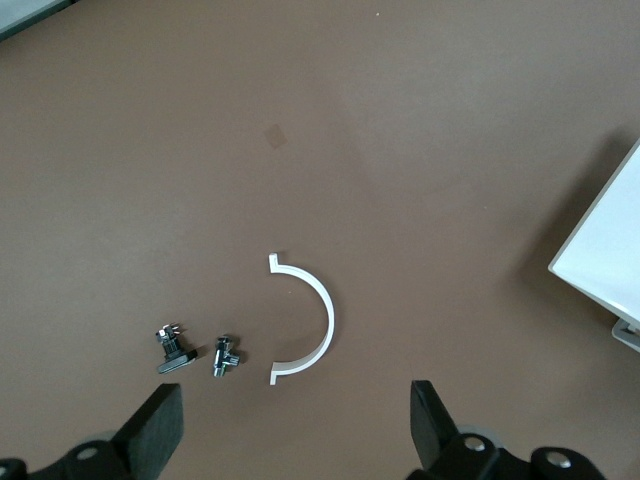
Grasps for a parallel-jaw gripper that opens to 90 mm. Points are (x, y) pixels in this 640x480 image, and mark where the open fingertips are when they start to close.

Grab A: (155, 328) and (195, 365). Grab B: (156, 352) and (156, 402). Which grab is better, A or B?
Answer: A

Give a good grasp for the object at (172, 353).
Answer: [[171, 324], [176, 374]]

